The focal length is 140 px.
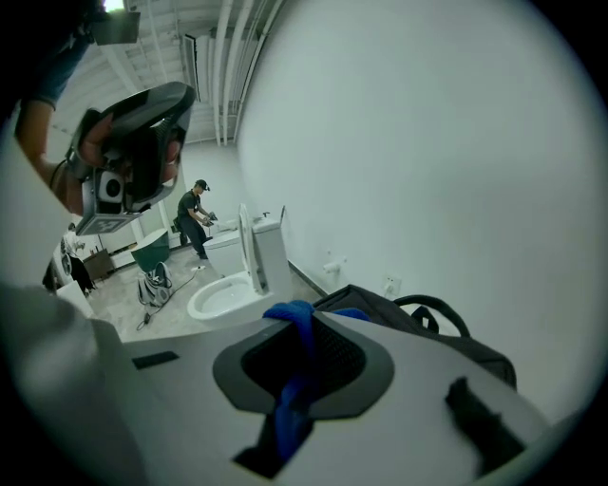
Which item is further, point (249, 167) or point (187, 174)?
point (187, 174)

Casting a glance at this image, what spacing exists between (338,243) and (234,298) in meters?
0.729

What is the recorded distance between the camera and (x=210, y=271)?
5.864 ft

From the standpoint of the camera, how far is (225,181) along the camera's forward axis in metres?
3.207

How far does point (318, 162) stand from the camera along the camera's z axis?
2.467 feet

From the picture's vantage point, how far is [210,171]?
3004 mm

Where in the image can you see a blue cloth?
(288, 402)

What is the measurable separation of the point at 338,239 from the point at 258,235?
43.9 centimetres

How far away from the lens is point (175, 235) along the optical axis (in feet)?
9.738

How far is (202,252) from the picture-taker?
226.2 centimetres

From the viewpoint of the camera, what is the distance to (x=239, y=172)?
10.845 feet

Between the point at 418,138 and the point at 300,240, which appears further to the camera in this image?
the point at 300,240

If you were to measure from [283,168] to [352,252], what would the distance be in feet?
3.044

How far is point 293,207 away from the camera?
3.930ft

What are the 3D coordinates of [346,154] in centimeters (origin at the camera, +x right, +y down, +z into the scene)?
(17.6, -39.8, 57.5)

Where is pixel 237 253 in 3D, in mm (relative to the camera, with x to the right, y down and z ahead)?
(-767, 124, 1476)

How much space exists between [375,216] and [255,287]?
2.054 feet

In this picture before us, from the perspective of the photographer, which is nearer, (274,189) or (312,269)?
(312,269)
